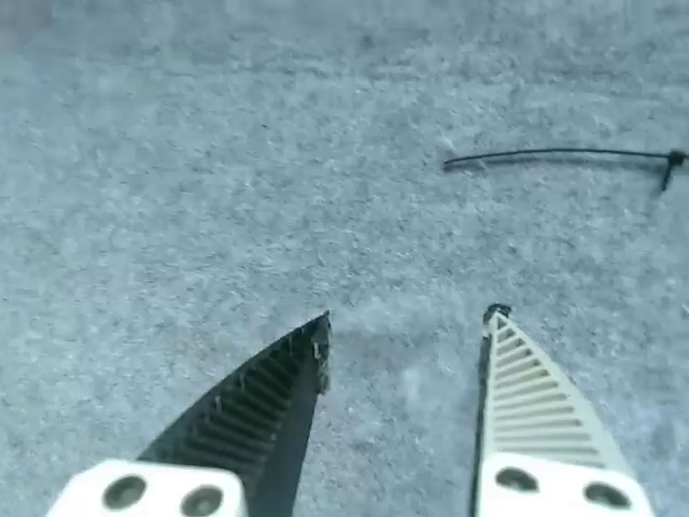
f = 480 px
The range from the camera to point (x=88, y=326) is 25.7 centimeters.
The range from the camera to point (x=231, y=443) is 8.9 centimeters.
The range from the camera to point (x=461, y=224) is 18.8 centimeters.
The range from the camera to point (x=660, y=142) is 16.4 centimeters.
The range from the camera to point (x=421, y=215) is 19.3 centimeters.
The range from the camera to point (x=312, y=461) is 21.6 centimeters.
